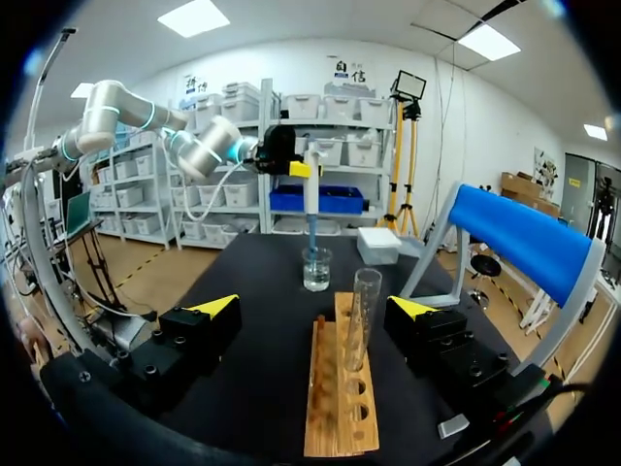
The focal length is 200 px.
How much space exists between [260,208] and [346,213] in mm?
815

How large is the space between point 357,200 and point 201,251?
1.821 meters

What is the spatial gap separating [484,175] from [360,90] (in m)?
2.112

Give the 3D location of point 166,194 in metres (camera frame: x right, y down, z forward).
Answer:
(-2.109, -0.461, 2.332)

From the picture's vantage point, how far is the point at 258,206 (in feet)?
6.461

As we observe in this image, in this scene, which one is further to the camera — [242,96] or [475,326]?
[242,96]

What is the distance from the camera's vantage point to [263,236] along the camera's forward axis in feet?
2.424

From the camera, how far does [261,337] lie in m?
0.312

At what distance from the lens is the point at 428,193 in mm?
2273

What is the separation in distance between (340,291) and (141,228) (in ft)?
10.058

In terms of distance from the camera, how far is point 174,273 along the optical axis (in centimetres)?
167.3

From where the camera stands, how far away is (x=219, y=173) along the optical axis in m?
2.293

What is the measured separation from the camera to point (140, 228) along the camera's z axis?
215.4 cm

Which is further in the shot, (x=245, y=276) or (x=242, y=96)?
(x=242, y=96)

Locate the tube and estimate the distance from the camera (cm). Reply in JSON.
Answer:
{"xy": [360, 326], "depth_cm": 15.7}

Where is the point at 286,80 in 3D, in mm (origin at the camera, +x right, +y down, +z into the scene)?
(-328, -1715, 1930)

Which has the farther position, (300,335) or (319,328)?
(300,335)

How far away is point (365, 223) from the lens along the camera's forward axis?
7.584 ft
